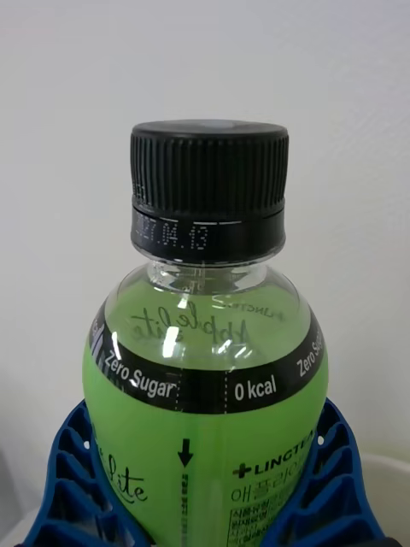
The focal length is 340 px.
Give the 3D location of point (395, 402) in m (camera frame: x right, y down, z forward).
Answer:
(0.132, 0.088, 0.227)

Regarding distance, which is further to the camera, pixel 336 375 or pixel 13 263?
pixel 13 263

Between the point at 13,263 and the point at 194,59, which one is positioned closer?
the point at 194,59

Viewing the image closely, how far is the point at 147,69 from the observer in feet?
0.781

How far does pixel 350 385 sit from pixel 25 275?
1.052ft

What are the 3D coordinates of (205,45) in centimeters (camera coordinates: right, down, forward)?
(0.1, -15.1, 21.8)

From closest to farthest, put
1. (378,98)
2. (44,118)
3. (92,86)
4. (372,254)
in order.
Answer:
(378,98), (372,254), (92,86), (44,118)

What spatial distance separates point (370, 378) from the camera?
230 millimetres

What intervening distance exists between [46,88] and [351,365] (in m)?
0.321

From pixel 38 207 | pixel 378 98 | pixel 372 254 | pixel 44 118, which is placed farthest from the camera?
pixel 38 207

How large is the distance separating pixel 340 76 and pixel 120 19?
160 millimetres

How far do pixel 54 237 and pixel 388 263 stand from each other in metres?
0.278

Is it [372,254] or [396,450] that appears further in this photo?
[396,450]

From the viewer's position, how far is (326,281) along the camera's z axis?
0.226 metres

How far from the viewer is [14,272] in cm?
35.3

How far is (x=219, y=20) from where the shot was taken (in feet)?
0.692

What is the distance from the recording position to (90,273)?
1.007 feet

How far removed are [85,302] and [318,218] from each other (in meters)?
0.224

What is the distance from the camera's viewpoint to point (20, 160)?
0.997ft

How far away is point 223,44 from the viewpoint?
21.4 cm

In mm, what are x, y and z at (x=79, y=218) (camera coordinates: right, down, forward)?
(-109, -49, 295)

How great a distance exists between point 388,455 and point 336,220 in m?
0.172

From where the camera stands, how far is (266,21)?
0.200m
